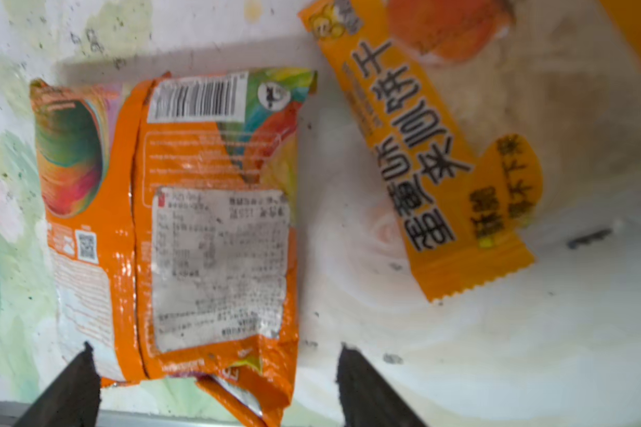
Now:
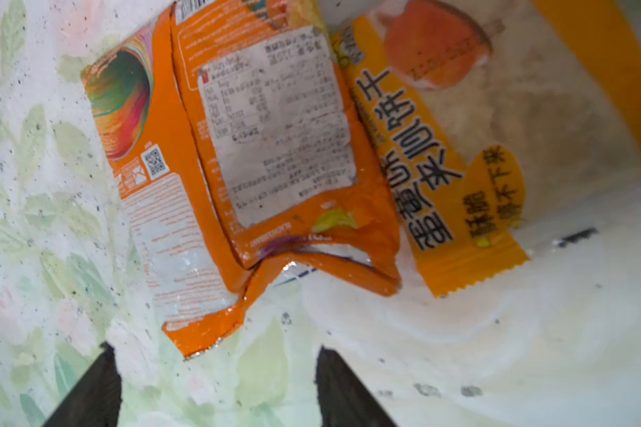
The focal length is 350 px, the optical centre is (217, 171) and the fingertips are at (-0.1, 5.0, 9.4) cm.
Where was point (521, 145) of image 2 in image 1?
[539, 134]
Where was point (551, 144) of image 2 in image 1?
[577, 133]
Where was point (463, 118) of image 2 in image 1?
[475, 101]
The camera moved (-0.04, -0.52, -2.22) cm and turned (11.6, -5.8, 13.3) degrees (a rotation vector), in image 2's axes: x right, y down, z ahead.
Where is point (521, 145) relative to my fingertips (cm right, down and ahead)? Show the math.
Same point in image 1: (539, 134)
Lens distortion: small
With the camera's turn undone = (539, 134) rotated by (-11.6, 5.8, -13.3) degrees = (591, 121)
Parallax in x = 591 − 521 = 70 px
Pixels from centre = 591 − 217 = 374 px
Depth = (focal length × move right − pixels from centre × move ahead) ÷ parallax = (350 × (-0.04) − 374 × (-2.22)) ÷ 70 = (-14 − (-830.28)) ÷ 70 = 816.28 ÷ 70 = 11.7 cm
Right of the camera = (x − centre x) × depth ÷ focal length = (521 − 217) × 11.7 ÷ 350 = 10.2 cm
Down from the camera = (y − centre y) × depth ÷ focal length = (145 − 171) × 11.7 ÷ 350 = -0.9 cm
From the fingertips = (right, down, depth) − fingertips = (10.2, -0.9, 11.7) − (-0.1, 5.0, 9.4) = (10.3, -5.9, 2.3) cm
Between the fingers? no
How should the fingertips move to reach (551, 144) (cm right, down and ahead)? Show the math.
Same point in image 1: (577, 133)
Lens distortion: small
With the camera's turn undone = (577, 133) rotated by (-11.6, 5.8, -13.3) degrees = (634, 110)
Parallax in x = 634 − 551 = 83 px
Pixels from centre = 634 − 217 = 417 px
Depth = (focal length × move right − pixels from centre × move ahead) ÷ parallax = (350 × (-0.04) − 417 × (-2.22)) ÷ 83 = (-14 − (-925.74)) ÷ 83 = 911.74 ÷ 83 = 11.0 cm
Right of the camera = (x − centre x) × depth ÷ focal length = (551 − 217) × 11.0 ÷ 350 = 10.5 cm
Down from the camera = (y − centre y) × depth ÷ focal length = (144 − 171) × 11.0 ÷ 350 = -0.8 cm
From the fingertips = (right, down, depth) − fingertips = (10.5, -0.8, 11.0) − (-0.1, 5.0, 9.4) = (10.6, -5.8, 1.6) cm
Between the fingers? no
